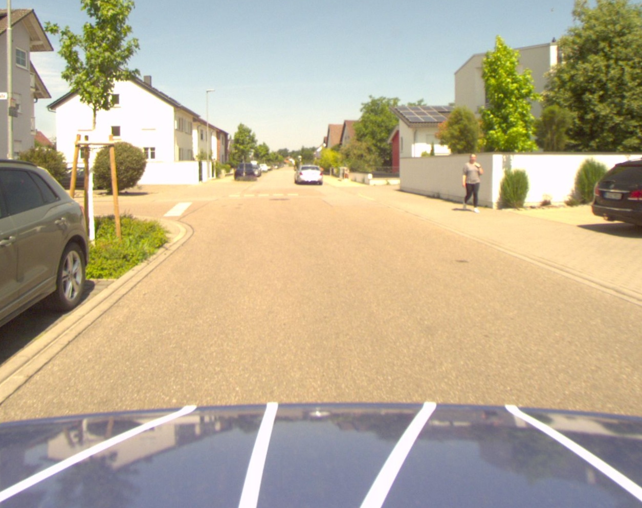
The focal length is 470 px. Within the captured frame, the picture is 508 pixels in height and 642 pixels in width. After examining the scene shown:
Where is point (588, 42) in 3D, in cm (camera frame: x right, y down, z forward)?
(892, -714, 1570)

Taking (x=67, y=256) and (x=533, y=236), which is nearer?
(x=67, y=256)

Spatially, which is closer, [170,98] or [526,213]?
[526,213]

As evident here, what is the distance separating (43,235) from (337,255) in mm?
5044

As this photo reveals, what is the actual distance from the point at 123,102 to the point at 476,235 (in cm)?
3632

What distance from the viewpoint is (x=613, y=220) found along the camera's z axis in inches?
396

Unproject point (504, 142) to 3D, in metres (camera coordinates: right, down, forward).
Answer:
(5.63, -3.55, 14.78)

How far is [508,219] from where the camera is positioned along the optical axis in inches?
517

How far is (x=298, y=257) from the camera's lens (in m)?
8.11

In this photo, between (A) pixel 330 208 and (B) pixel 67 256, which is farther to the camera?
(A) pixel 330 208

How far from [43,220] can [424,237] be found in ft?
26.0

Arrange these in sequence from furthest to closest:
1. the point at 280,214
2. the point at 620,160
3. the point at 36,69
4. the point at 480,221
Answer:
1. the point at 36,69
2. the point at 620,160
3. the point at 280,214
4. the point at 480,221

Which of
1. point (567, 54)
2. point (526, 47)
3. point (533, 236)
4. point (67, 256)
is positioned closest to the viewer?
point (67, 256)

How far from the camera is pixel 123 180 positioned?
2064 cm

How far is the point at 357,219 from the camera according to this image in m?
13.2

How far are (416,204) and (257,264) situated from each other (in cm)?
1124

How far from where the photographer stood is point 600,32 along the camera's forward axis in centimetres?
1528

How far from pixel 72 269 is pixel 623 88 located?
16.9 m

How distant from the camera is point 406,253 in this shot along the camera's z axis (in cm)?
863

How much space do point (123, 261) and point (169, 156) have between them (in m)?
35.0

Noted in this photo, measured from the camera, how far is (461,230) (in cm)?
1152

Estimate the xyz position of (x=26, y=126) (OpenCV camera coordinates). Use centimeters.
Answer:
(-1833, -778, 2624)

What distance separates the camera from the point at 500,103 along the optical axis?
14.7 meters
